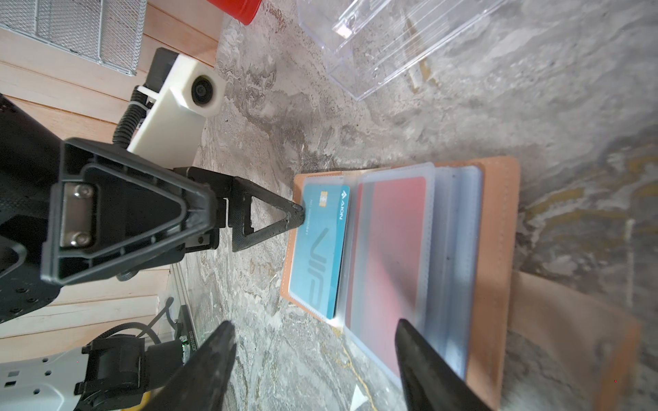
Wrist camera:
Next target the red card at pixel (391, 249): what gripper-frame move gets the fingertips there? (Unit: centimetres) Round it.

right 4 centimetres, up 1 centimetre and forward 4 centimetres

my fingertips and the light blue card at pixel (319, 245): how far apart? (Unit: centimetres) Round it.

roughly 8 centimetres

In this image, is the card holder at pixel (499, 213) less than 18 centimetres from the tips of the fingers?

yes

